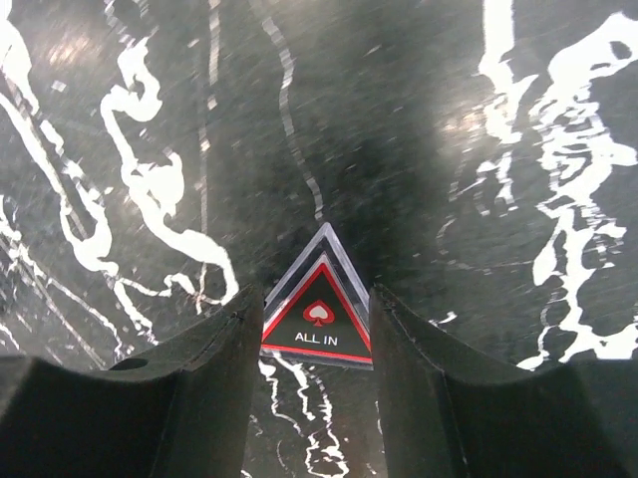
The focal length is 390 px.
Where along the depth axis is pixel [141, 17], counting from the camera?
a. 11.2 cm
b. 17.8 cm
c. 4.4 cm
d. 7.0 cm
a. 11.2 cm
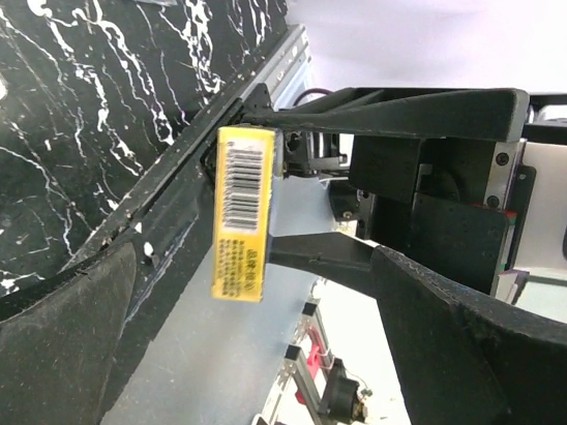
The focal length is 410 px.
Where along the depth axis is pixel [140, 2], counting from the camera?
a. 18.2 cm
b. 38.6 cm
b. 38.6 cm
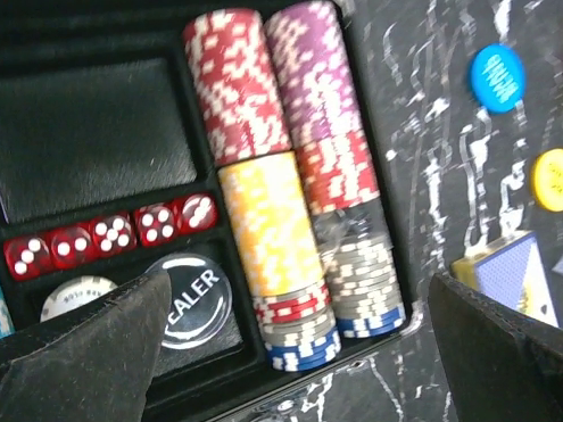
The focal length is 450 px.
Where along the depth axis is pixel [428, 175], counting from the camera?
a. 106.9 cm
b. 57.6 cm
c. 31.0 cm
c. 31.0 cm
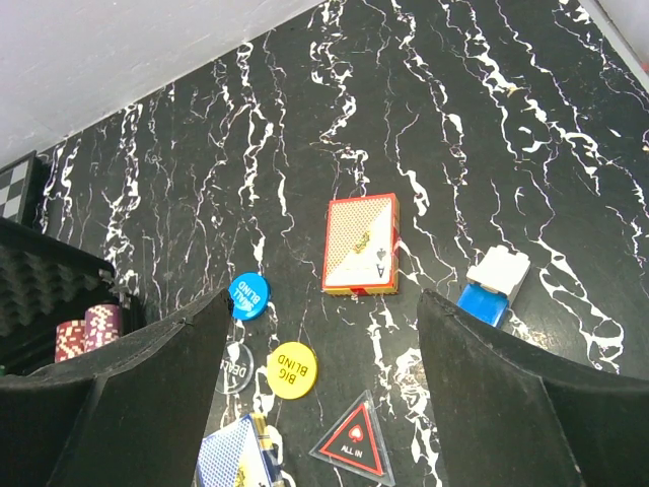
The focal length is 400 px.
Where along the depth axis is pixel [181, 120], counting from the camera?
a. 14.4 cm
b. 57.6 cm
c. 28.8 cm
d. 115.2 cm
b. 57.6 cm
